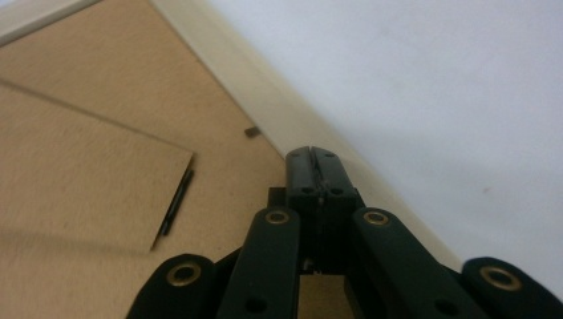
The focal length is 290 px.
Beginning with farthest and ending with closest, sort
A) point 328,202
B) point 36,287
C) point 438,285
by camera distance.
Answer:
point 36,287
point 328,202
point 438,285

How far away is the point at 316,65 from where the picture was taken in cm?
16.1

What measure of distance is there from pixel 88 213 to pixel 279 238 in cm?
9.7

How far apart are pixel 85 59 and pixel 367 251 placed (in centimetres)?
18.8

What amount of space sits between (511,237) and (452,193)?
0.092 feet

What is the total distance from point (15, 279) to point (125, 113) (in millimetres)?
85

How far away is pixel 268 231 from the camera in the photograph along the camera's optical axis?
6.7cm

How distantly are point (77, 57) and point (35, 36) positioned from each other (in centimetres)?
3.3

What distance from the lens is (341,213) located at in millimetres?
78

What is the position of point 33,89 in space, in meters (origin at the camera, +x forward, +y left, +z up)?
(0.160, 0.138, 0.039)

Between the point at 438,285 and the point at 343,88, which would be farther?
the point at 343,88

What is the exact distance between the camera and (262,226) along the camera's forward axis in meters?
0.07

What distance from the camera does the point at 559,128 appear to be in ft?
0.46

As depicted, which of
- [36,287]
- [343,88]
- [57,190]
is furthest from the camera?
[343,88]

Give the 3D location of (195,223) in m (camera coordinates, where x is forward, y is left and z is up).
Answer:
(0.117, 0.035, -0.026)

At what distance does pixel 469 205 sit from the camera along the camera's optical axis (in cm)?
12.6

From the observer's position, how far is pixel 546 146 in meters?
0.14

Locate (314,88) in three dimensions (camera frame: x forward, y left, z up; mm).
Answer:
(154, -18, 38)

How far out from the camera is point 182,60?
0.17m

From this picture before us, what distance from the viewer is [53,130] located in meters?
0.14

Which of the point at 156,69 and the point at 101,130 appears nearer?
the point at 101,130
